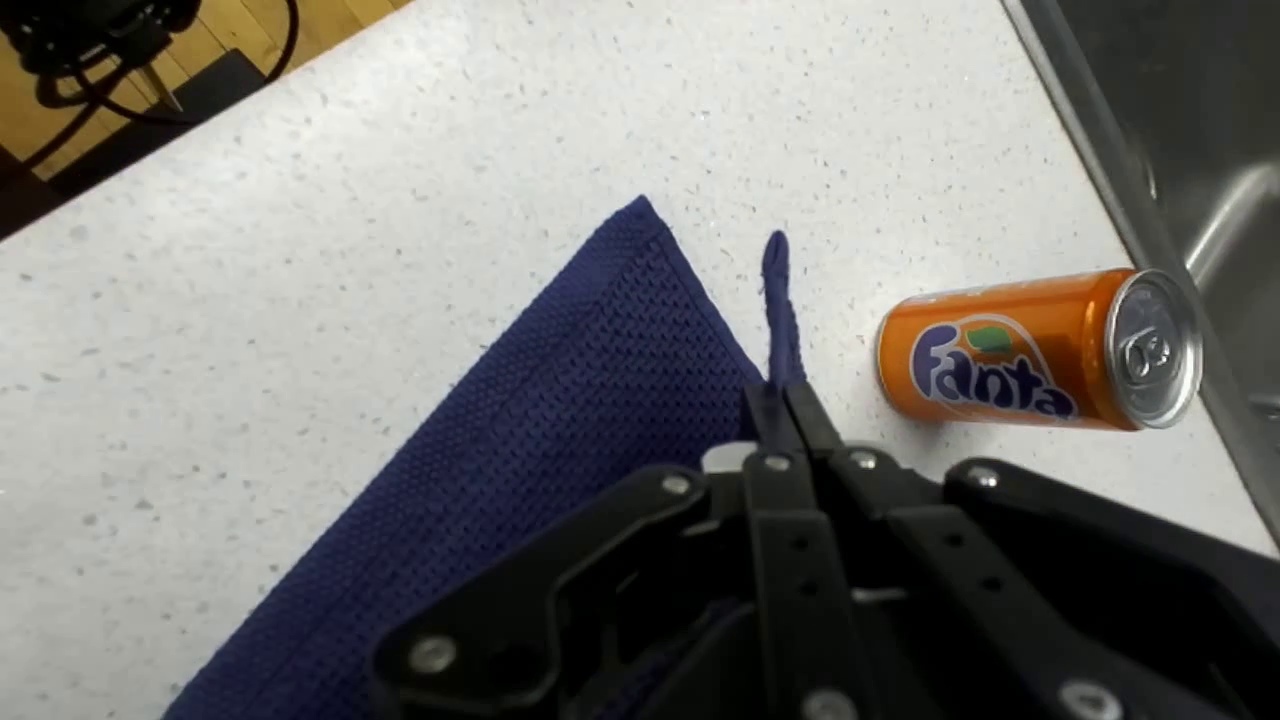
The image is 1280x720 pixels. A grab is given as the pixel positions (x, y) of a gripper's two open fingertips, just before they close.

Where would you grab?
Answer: [[1065, 250], [1076, 456]]

